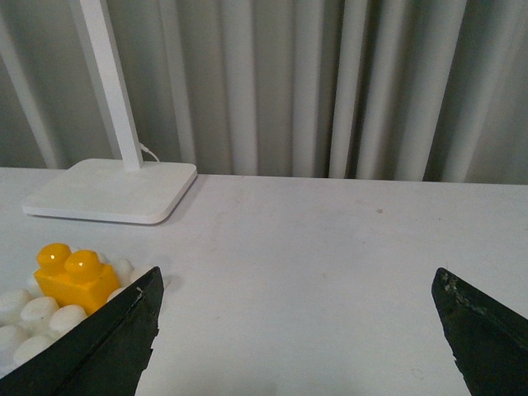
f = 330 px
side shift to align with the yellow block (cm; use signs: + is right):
-15.9
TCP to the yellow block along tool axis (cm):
11.9
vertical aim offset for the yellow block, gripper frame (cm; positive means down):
+11.4
